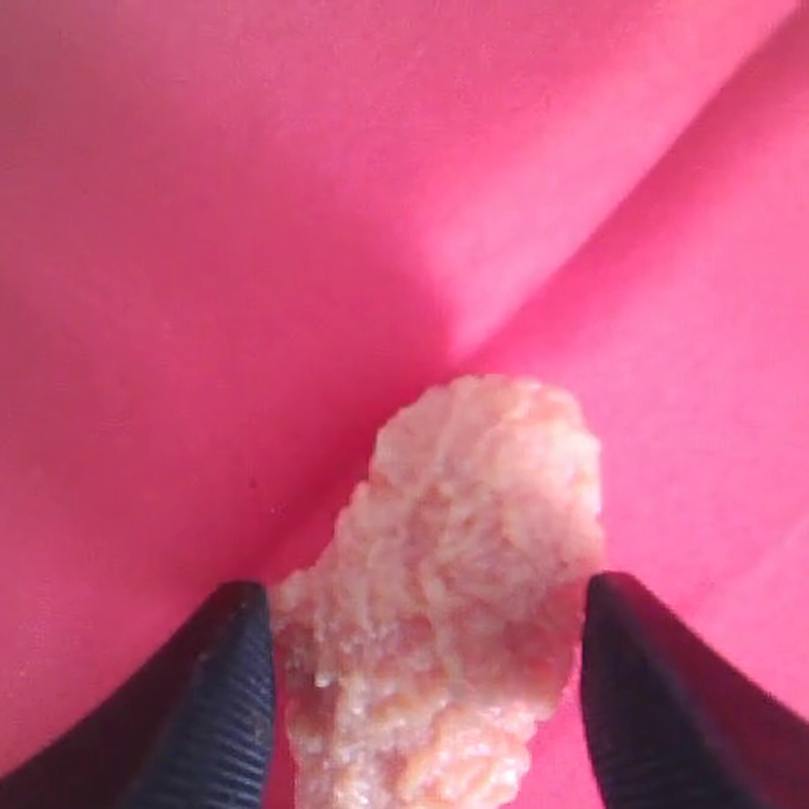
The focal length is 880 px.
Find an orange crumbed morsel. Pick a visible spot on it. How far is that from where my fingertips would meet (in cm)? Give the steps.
Where the fingertips would meet: at (425, 645), depth ≈ 12.0 cm
Orange crumbed morsel: at (426, 637), depth ≈ 11.7 cm
Forward = object depth - fingertip depth = 11.7 - 12.0 = -0.3 cm
Right of the fingertips ≈ 0.0 cm
Down from the fingertips ≈ -0.2 cm
Straight-line distance = sqrt(forward^2 + right^2 + down^2) = sqrt((-0.3)^2 + 0.0^2 + (-0.2)^2) = 0.4 cm
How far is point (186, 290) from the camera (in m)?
0.134
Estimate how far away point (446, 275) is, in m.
0.135
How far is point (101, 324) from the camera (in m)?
0.134
